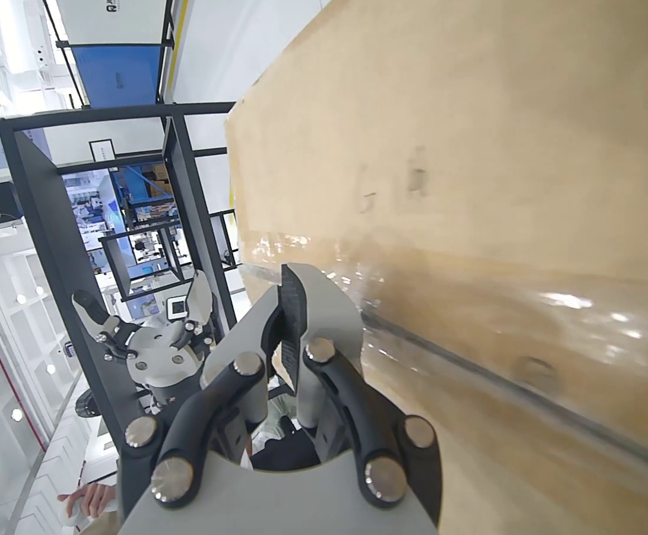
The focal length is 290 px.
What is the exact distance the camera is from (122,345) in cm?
26.8

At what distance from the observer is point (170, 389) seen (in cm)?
28.8

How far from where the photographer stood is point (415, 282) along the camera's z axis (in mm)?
104

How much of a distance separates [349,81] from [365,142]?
0.078ft

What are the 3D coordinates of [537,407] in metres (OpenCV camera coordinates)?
(0.056, 0.037, 0.078)

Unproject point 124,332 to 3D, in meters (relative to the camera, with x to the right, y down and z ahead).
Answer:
(-0.210, 0.071, 0.277)

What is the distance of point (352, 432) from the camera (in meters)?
0.066

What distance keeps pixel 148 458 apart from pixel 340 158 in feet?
0.383

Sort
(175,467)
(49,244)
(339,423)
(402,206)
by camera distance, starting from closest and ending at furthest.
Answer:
(175,467), (339,423), (402,206), (49,244)

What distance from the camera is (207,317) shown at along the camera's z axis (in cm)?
26.9

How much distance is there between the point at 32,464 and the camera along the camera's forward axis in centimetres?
340.4

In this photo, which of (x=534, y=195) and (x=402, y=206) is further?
(x=402, y=206)

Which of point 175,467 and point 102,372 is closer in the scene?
point 175,467

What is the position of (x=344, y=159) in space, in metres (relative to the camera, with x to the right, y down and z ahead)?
(0.008, -0.044, 0.119)

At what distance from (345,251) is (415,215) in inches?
1.66

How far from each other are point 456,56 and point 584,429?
0.098 m

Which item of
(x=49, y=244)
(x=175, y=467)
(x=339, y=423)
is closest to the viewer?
(x=175, y=467)

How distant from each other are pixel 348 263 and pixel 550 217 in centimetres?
7.8

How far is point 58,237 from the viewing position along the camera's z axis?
0.544m

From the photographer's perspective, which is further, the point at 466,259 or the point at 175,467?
the point at 466,259

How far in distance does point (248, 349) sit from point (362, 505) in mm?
51

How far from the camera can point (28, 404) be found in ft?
11.706

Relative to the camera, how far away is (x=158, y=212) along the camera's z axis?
8.927 ft
